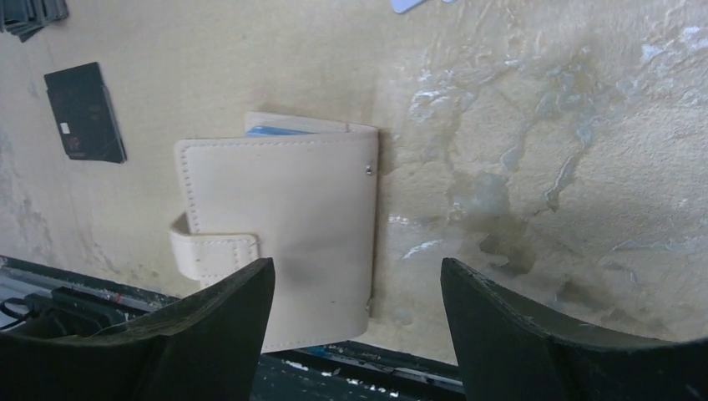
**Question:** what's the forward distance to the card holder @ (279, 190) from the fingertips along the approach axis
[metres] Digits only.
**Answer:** 0.026

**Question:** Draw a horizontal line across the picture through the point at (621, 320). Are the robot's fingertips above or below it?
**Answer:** above

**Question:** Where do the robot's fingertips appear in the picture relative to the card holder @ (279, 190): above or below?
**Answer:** below

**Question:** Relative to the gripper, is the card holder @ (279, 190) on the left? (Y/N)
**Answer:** Y

